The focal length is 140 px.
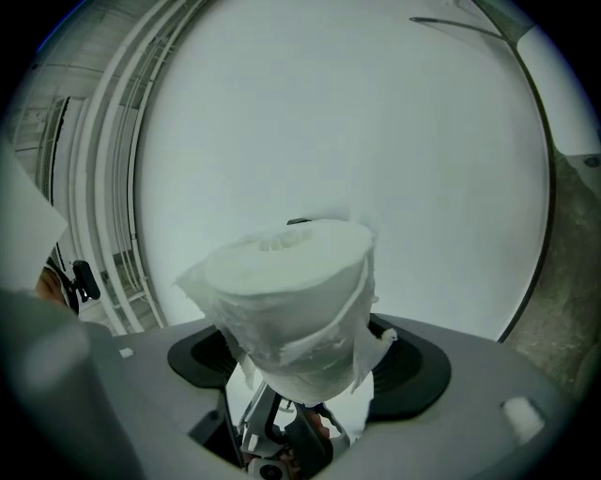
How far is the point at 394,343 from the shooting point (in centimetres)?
5.7

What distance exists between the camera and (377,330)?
0.071 m

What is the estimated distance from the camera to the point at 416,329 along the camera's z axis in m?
0.056
